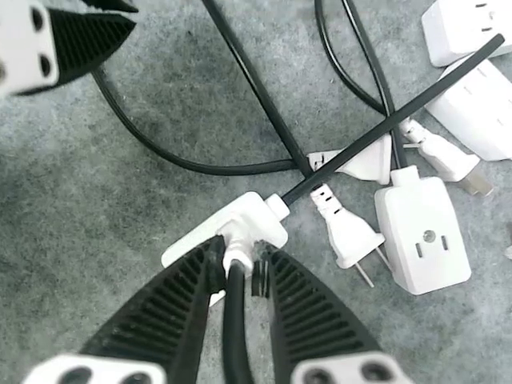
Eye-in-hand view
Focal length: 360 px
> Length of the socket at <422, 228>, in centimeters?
5.7 centimeters
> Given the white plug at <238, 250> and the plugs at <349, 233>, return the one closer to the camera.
the white plug
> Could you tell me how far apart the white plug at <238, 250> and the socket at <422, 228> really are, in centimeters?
9.2 centimeters
